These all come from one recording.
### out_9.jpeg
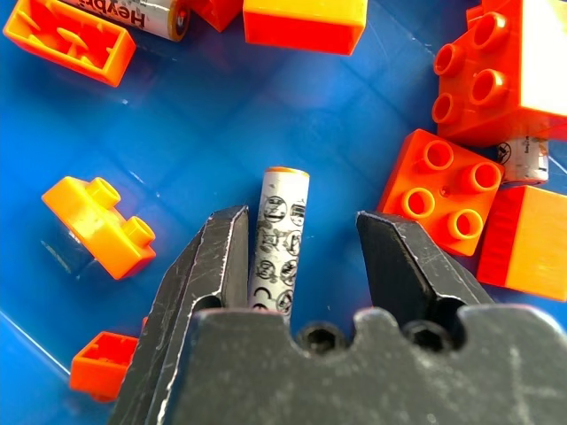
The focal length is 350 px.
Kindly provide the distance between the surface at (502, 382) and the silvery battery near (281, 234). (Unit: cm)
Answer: 5.9
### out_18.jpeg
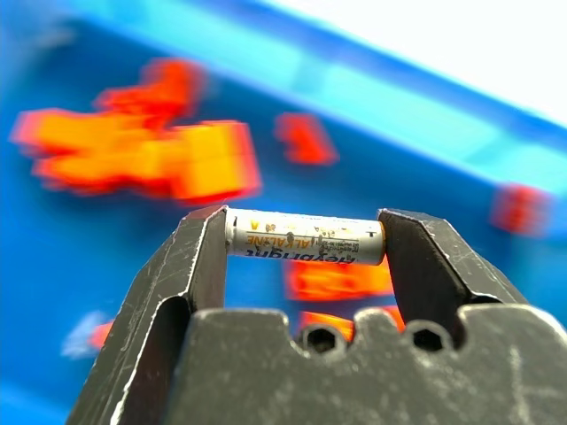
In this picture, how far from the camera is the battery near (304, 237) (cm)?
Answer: 10.6
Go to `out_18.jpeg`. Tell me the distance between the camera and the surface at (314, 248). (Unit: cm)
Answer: 10.6
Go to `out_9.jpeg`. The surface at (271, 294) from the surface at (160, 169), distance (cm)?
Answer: 5.3
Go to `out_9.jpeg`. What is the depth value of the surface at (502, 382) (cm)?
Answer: 4.4
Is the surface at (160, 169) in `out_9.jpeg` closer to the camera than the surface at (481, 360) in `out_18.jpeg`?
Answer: no
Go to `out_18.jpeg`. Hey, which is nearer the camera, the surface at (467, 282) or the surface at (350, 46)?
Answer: surface at (467, 282)
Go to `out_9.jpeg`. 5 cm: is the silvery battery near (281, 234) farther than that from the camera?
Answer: yes
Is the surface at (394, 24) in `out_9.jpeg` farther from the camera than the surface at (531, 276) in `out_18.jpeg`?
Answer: no
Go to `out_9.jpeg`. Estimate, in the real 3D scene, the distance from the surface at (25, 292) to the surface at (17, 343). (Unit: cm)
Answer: 1.5
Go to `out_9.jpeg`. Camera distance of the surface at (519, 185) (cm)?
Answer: 11.1
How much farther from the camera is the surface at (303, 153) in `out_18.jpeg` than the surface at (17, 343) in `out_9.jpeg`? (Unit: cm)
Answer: 10.9
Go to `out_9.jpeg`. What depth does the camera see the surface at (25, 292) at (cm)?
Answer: 10.6
